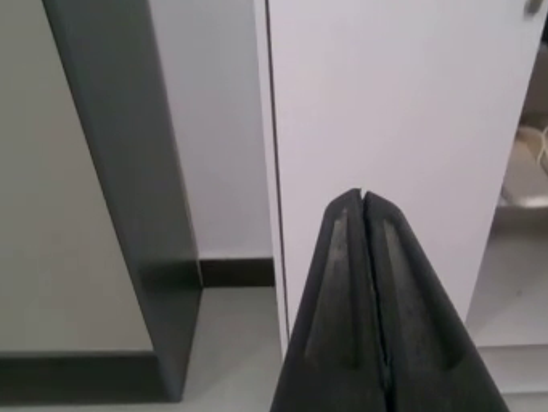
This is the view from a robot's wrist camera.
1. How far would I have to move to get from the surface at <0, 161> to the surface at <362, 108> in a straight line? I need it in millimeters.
My estimate is 342 millimeters.
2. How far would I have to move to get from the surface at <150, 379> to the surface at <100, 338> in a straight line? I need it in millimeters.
My estimate is 106 millimeters.
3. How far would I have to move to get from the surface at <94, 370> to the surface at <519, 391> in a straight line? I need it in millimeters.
My estimate is 619 millimeters.
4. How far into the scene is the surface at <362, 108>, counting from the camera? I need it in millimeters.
Somewhere near 467 millimeters.
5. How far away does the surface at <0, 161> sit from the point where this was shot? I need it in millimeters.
Depth: 527 millimeters.
